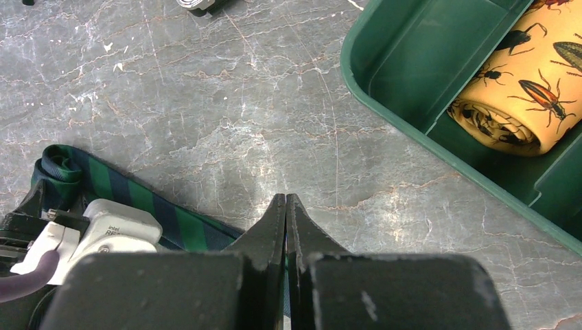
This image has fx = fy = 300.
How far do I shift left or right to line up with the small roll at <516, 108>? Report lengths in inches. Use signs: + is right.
+4.3

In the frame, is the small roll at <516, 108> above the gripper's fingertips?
yes

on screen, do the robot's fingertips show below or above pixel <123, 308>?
above

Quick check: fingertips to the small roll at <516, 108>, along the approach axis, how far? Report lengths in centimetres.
2.9

